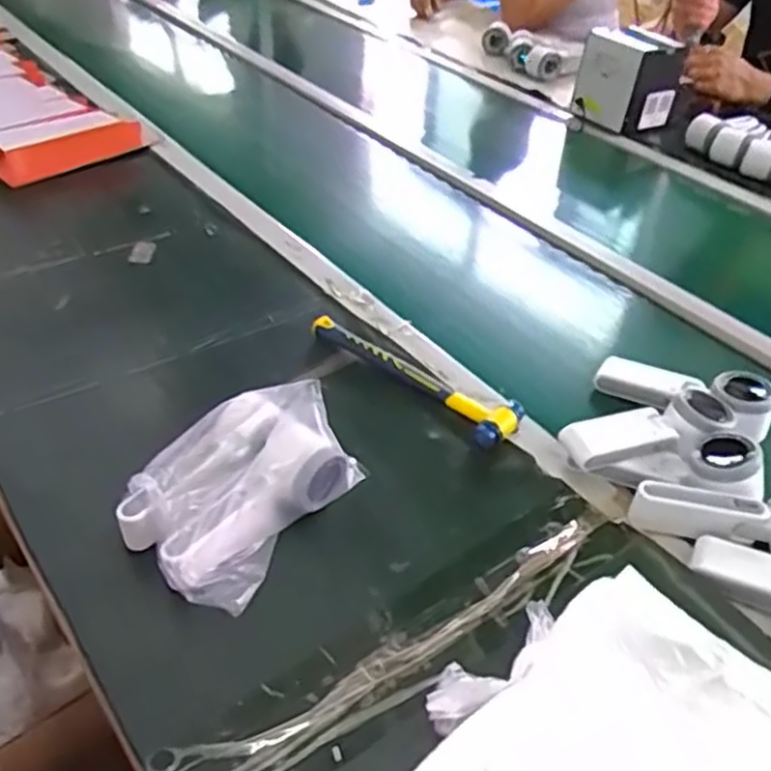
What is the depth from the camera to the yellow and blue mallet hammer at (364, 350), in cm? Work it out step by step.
Opposite edges: (313, 333), (518, 427)
Actual size across the view ~ 22.9 cm
Apparent size = sqrt((518 - 313)**2 + (427 - 333)**2) = 226 px
Focal length ~ 770 px
Distance from the camera = focal length * actual size / apparent size = 770 * 22.9 / 226 = 78.0 cm
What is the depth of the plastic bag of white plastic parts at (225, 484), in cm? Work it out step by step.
Opposite edges: (323, 397), (161, 572)
Actual size across the view ~ 19.1 cm
Apparent size = sqrt((323 - 161)**2 + (572 - 397)**2) = 238 px
Distance from the camera = focal length * actual size / apparent size = 770 * 19.1 / 238 = 61.8 cm
